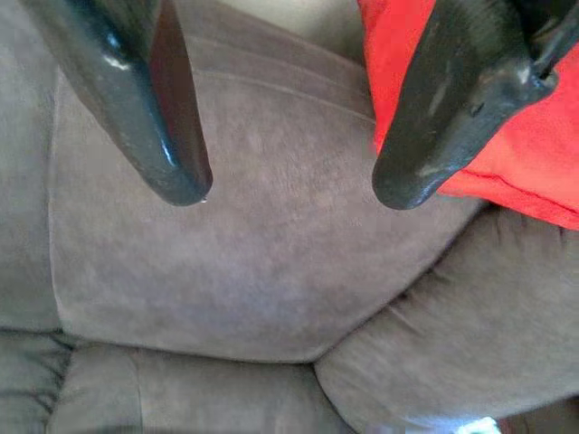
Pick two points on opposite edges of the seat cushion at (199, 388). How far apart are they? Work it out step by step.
Physical size: about 45.3 cm
Edges: (62, 388), (320, 388)
Size in pixels = 320 - 62 = 258 px
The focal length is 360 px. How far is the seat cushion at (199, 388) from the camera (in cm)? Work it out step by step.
Distance = focal length * physical size / size in pixels = 360 * 45.3 / 258 = 63.2 cm
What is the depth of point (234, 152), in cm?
35.5
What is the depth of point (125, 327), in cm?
55.5
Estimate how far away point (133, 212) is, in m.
0.381
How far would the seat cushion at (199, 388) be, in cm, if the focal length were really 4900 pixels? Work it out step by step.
Distance = focal length * physical size / size in pixels = 4900 * 45.3 / 258 = 860.3 cm
